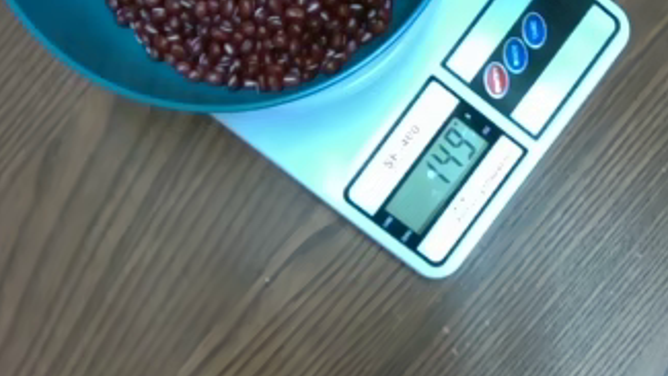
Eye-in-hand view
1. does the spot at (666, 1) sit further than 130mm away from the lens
yep
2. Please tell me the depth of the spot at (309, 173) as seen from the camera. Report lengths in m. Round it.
approximately 0.30m
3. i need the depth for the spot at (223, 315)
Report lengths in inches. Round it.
approximately 13in
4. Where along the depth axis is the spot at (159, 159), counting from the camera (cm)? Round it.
approximately 33cm
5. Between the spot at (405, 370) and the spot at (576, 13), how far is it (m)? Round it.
approximately 0.18m
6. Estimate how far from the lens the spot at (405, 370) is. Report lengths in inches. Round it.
approximately 12in
